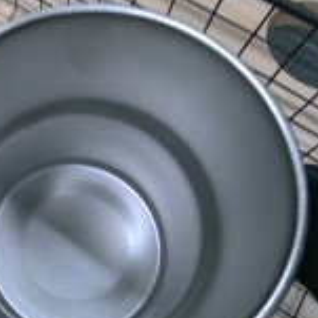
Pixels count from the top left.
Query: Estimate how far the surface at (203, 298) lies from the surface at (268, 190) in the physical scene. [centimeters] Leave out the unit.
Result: 3.2
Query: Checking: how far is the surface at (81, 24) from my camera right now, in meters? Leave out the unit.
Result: 0.105
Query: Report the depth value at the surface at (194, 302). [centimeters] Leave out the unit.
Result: 12.1
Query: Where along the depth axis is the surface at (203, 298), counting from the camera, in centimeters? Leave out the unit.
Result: 11.8
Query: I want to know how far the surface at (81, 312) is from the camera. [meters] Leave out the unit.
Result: 0.146
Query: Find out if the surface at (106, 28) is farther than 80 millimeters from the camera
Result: yes
